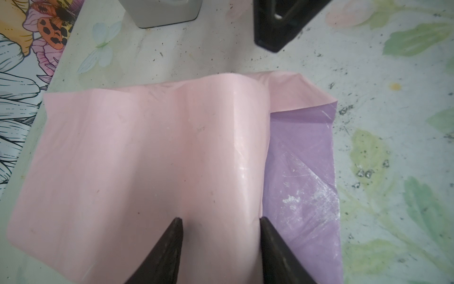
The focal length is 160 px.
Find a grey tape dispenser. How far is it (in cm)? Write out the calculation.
Position in the image: (159, 12)
Edge pixels: (128, 14), (198, 14)
Size in the image = 198 - 128 = 70 px
Actual size: about 11.1 cm
Distance = focal length * actual size / size in the image = 160 * 11.1 / 70 = 25.4 cm
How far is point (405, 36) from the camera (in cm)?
15.0
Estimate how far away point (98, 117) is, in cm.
12.4
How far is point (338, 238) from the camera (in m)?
0.131
